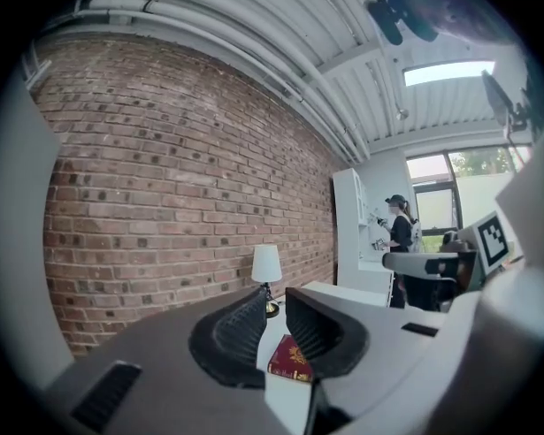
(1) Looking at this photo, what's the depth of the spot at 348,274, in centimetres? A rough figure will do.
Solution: 128 centimetres.
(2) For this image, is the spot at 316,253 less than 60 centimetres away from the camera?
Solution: No.
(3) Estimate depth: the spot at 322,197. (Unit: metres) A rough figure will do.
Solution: 1.39 metres.
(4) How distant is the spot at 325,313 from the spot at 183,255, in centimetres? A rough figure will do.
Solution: 61 centimetres.
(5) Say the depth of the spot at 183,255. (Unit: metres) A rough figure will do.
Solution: 0.50 metres.
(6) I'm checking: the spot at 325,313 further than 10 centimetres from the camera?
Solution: No.
